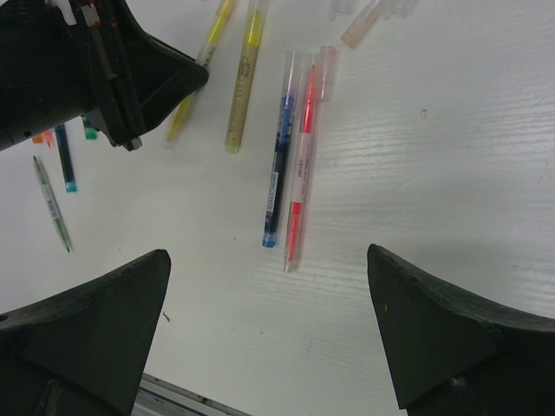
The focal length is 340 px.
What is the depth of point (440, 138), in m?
0.195
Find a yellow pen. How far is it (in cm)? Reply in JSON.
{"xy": [244, 88], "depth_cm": 25.5}
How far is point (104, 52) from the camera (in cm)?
17.9
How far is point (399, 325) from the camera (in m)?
0.110
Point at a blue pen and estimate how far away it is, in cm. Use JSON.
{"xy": [296, 64], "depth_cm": 23.7}
